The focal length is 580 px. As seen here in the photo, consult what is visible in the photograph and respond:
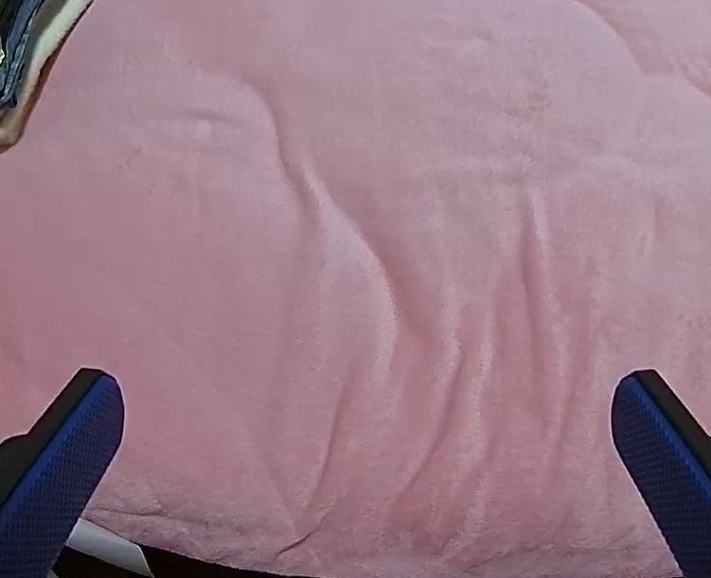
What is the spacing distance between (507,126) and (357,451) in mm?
290

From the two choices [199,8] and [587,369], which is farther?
[199,8]

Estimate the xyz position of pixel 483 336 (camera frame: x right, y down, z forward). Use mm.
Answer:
(91, 35, 413)

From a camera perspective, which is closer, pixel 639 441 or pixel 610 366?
pixel 639 441

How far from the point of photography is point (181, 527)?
0.416m

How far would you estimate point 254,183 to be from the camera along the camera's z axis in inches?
19.09

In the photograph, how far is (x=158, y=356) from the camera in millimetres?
443

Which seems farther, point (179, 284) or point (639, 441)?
point (179, 284)

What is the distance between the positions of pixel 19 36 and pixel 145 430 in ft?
1.416

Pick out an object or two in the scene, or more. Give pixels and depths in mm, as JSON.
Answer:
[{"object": "pink plush blanket", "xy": [412, 138], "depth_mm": 479}]

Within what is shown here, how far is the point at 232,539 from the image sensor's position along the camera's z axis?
0.409 metres

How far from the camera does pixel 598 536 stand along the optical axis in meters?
0.365

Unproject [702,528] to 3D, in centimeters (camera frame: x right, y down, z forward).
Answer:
(5.4, 4.0, 7.6)

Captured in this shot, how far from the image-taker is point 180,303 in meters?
0.455

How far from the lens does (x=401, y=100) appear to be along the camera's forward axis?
0.495 m

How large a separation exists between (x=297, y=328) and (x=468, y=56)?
0.960 ft

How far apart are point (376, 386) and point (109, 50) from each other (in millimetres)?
472

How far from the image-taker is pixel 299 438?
409mm
